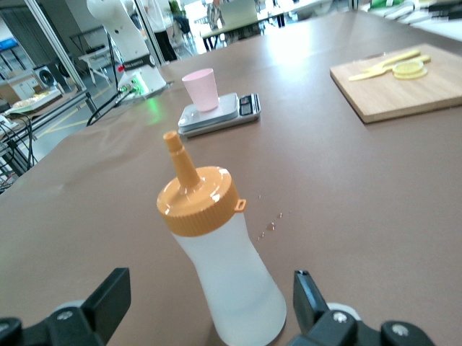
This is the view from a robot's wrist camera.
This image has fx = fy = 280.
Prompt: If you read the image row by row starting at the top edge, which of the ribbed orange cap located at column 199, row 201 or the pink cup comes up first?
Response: the pink cup

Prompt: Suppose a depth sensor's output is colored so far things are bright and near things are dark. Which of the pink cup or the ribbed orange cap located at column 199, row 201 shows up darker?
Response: the ribbed orange cap

